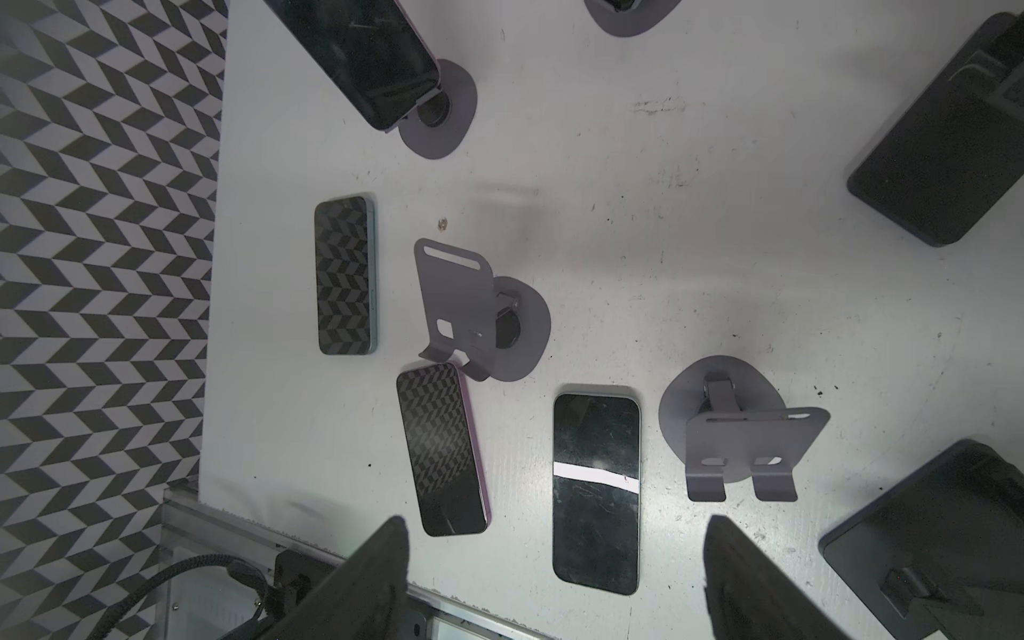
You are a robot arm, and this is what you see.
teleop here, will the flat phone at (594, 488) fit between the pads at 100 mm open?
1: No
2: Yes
2
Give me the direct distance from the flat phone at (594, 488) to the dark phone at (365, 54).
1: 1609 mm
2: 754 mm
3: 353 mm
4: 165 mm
3
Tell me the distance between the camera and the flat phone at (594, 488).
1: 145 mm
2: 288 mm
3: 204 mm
2
